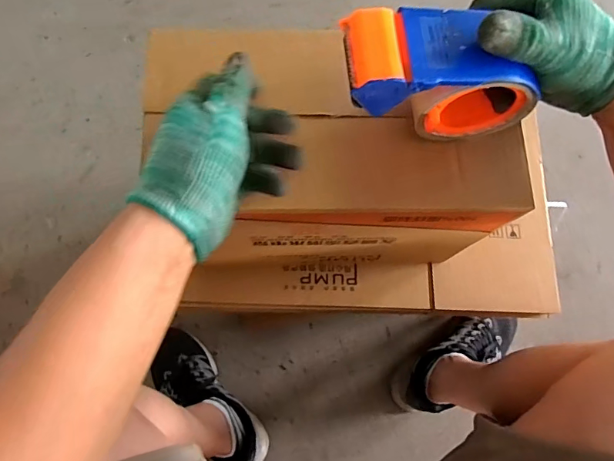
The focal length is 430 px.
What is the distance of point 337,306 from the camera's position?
0.56 metres

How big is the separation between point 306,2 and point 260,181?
0.89 metres

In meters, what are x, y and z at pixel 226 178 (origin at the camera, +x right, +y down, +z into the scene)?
(-0.050, -0.032, 0.264)

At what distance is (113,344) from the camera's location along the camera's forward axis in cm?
24.3

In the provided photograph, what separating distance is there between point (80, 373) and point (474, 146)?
0.34 m

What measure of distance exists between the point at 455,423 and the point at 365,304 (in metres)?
0.39

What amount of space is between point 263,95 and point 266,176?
8.4cm

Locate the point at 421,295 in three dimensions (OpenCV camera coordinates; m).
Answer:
(0.149, 0.085, 0.564)

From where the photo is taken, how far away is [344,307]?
554mm

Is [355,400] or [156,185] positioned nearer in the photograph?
[156,185]

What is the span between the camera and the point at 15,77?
1.00 meters

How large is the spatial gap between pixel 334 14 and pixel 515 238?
75.4 centimetres

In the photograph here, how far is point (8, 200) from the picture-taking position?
35.58 inches

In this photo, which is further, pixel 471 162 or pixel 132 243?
pixel 471 162

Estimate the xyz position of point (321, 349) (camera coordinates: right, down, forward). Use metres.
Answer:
(0.029, 0.232, 0.841)

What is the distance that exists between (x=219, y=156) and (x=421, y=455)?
2.435 ft

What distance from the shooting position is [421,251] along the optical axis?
52.2 centimetres

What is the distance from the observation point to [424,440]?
2.591ft

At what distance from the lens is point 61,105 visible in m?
0.98

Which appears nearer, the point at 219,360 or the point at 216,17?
the point at 219,360

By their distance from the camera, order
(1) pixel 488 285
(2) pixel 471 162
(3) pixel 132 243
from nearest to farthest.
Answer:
1. (3) pixel 132 243
2. (2) pixel 471 162
3. (1) pixel 488 285

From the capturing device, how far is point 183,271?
27.6 cm

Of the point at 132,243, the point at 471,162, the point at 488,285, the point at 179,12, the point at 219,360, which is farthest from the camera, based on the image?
the point at 179,12
